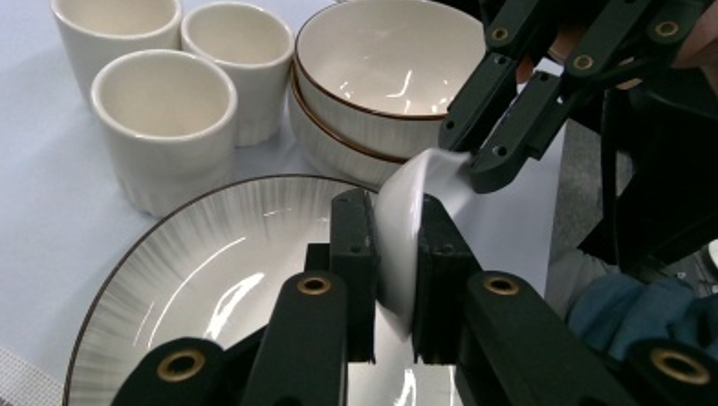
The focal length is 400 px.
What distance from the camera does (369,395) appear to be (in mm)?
189

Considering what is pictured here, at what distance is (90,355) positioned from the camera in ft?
0.463

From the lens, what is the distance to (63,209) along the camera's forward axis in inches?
8.11

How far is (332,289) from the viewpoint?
6.9cm

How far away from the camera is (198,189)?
0.202 m

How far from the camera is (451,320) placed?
77 mm

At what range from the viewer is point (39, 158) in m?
0.218

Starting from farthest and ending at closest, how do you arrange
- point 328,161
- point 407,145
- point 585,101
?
point 328,161 → point 407,145 → point 585,101

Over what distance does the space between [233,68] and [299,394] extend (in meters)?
0.192

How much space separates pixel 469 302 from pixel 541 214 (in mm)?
265

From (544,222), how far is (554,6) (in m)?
0.190

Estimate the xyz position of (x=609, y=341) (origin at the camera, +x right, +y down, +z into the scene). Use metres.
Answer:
(0.169, 0.094, 0.272)

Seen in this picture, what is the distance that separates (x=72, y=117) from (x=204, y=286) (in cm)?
14.8

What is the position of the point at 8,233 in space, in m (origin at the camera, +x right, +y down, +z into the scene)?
(-0.175, 0.015, 0.191)

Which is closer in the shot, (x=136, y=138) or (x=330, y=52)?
(x=136, y=138)

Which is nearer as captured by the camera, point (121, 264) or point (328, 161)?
point (121, 264)

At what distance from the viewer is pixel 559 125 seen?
0.130 meters

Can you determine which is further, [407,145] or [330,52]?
[330,52]

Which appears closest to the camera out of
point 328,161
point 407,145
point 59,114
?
point 407,145

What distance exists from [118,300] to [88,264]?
55 millimetres

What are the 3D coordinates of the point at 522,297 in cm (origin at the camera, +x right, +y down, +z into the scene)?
(2.7, 1.5, 6.5)

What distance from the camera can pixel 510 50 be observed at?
0.446 feet

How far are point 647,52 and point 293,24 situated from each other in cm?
30.7
